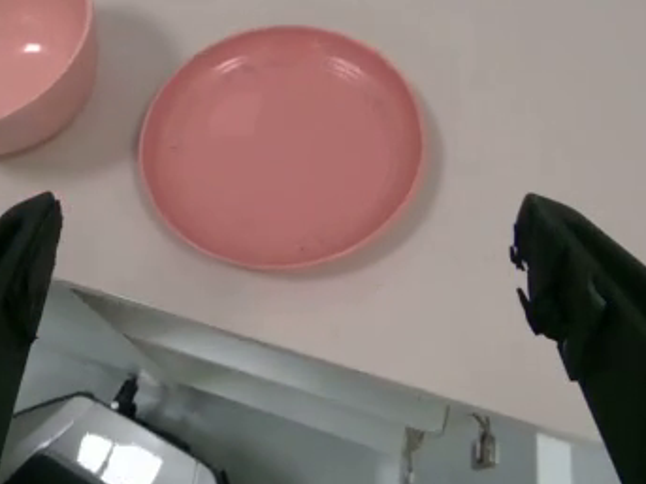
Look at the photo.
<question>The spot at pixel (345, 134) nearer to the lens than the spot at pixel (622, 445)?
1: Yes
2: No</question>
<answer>2</answer>
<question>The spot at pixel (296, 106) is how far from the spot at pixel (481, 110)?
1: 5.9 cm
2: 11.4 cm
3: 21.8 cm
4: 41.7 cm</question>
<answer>2</answer>
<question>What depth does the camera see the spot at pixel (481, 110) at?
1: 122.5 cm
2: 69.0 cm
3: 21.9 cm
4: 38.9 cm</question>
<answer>4</answer>
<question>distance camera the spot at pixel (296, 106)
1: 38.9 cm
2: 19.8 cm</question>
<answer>1</answer>
